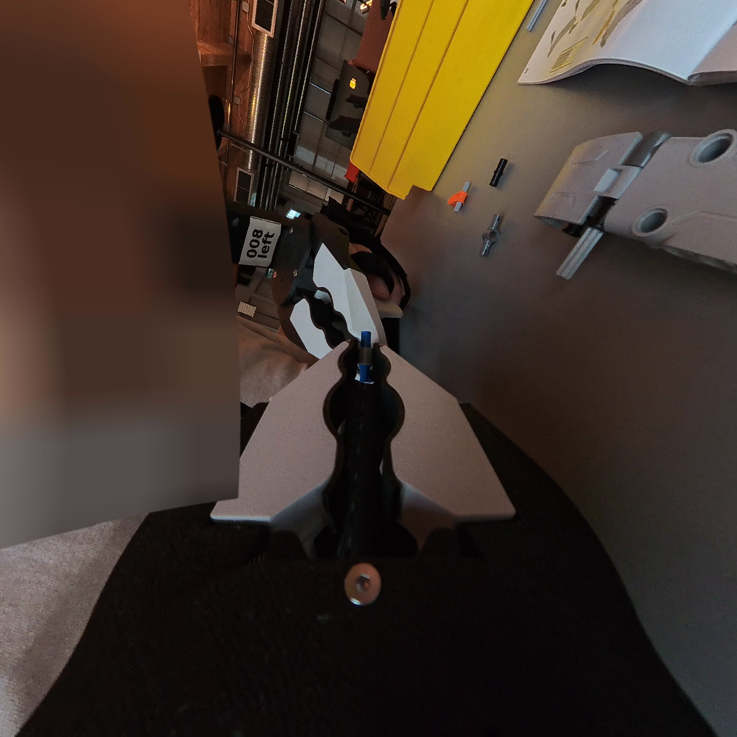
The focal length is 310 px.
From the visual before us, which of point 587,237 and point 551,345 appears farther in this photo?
point 551,345

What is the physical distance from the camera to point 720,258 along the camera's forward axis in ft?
0.21

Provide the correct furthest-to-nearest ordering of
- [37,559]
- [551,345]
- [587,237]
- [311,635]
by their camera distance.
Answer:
[37,559] > [551,345] > [587,237] > [311,635]

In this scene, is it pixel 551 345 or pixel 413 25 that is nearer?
pixel 551 345

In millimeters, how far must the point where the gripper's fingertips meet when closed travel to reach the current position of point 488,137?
227

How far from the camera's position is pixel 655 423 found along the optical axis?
81 millimetres

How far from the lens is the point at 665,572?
70mm

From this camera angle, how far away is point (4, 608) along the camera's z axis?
0.593 feet

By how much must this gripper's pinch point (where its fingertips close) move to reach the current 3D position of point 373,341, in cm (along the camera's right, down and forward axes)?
(0.4, -0.2, 2.1)

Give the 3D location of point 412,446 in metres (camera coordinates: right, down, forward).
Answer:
(0.011, 0.020, 0.080)

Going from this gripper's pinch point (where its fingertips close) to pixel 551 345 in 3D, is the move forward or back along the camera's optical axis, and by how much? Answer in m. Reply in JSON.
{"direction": "back", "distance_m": 0.031}

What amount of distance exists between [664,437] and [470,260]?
0.16 meters

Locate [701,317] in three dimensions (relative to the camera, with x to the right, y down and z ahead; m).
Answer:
(0.084, -0.013, 0.078)

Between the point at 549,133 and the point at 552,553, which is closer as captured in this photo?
the point at 552,553

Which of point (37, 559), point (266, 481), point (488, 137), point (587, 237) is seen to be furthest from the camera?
point (488, 137)

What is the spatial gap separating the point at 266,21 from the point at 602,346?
22.828 ft

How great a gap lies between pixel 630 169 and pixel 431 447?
9.2 cm

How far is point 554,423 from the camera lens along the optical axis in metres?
0.11

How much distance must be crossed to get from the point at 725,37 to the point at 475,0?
0.26m

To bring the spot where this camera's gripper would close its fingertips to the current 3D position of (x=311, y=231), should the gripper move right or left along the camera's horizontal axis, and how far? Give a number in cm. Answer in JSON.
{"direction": "left", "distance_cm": 4.1}

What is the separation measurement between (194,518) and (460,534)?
2.15 inches

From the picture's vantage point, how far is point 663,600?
0.07m

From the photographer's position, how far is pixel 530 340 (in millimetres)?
134

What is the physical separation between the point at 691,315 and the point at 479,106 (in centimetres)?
33.2

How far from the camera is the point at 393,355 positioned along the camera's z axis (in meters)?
0.12

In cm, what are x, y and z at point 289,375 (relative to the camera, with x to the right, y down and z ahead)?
(-9.0, 0.8, 35.2)

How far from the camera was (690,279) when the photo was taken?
8.4 cm
